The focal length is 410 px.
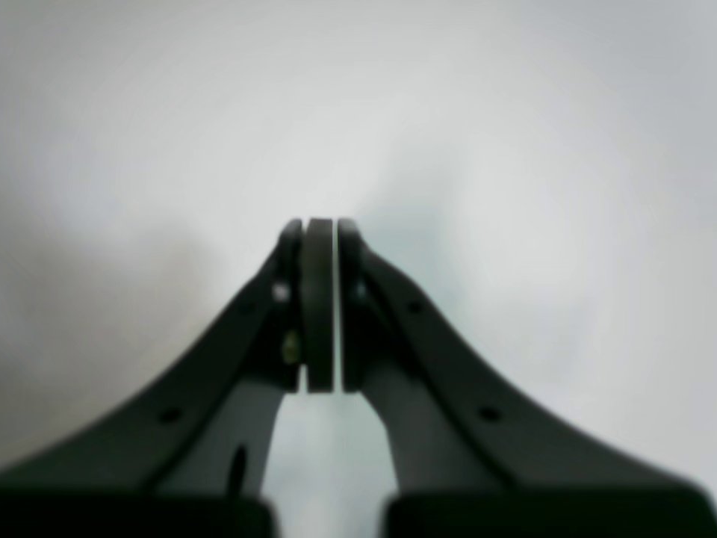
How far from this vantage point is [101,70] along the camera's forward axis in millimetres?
279

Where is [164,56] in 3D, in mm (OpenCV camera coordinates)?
(-139, -153, 284)

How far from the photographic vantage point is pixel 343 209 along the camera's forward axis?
0.793 feet

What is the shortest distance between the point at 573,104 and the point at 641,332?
14.8 centimetres

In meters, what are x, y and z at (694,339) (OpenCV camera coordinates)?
(0.170, 0.036, 0.219)

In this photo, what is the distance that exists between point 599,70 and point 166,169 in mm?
291

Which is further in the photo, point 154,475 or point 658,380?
point 658,380

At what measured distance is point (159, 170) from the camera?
0.250 metres

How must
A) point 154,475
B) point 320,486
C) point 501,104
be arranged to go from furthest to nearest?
point 501,104 → point 320,486 → point 154,475

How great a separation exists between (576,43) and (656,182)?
0.115 metres

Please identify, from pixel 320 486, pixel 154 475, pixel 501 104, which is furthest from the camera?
pixel 501 104

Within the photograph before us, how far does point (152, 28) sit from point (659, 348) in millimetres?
385

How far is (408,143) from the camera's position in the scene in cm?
25.9

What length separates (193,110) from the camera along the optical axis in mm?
267

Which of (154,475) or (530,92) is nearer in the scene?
(154,475)

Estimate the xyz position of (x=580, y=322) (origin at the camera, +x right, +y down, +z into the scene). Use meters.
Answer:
(0.115, 0.028, 0.220)

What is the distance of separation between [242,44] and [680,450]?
1.151 ft

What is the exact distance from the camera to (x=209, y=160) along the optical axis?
0.253 m

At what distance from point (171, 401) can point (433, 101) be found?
260mm

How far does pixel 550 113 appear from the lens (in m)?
0.269

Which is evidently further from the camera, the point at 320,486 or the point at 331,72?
the point at 331,72

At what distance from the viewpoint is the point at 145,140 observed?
0.258 metres

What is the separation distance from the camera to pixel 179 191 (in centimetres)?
24.5
